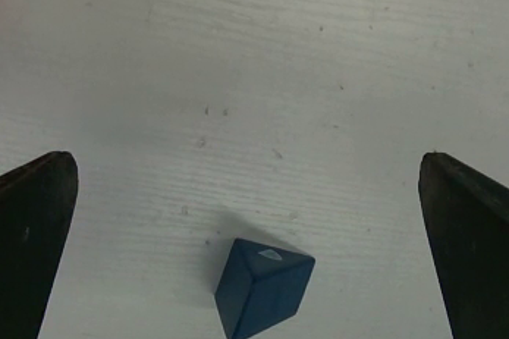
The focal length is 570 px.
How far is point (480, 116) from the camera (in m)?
0.273
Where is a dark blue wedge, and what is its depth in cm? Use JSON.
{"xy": [264, 289], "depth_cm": 22.5}
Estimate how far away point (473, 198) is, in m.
0.113
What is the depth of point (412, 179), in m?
0.270
